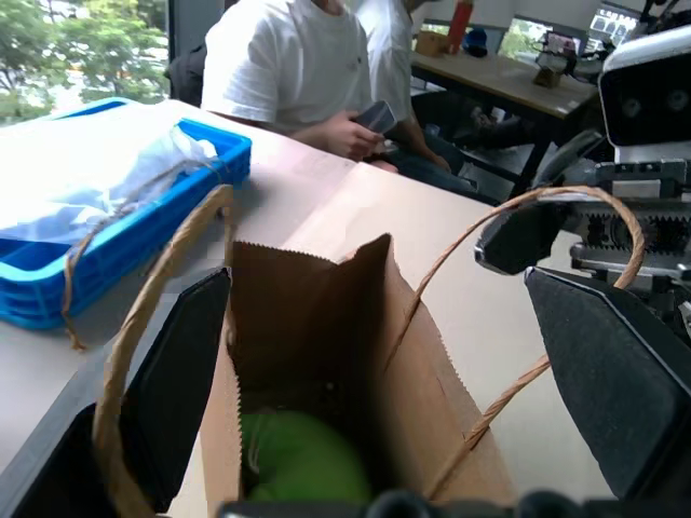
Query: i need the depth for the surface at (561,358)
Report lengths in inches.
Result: 3.5
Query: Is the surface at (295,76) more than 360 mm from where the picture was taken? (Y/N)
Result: Y
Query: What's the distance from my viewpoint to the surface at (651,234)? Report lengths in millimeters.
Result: 154
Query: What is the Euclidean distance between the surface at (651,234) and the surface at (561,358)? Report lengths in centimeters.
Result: 9.8
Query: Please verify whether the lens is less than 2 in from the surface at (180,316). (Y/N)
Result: N
